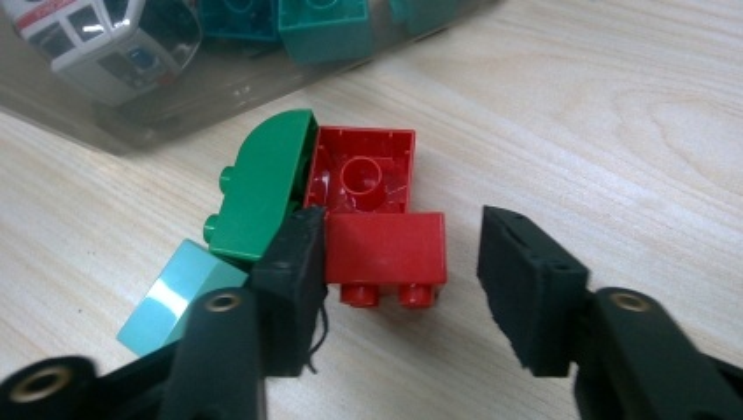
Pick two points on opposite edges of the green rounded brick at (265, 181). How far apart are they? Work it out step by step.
Physical size ≈ 5.0 cm
Edge pixels: (213, 254), (312, 116)
Size in the image = √((312 - 213)² + (254 - 116)²) = 170 px
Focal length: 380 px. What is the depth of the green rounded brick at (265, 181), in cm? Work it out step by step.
Distance = focal length · physical size / size in the image = 380 · 5.0 / 170 = 11.2 cm
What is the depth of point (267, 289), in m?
0.067
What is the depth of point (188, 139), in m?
0.154
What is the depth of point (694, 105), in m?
0.135
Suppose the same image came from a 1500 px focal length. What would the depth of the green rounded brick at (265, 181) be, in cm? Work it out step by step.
Distance = focal length · physical size / size in the image = 1500 · 5.0 / 170 = 44.1 cm
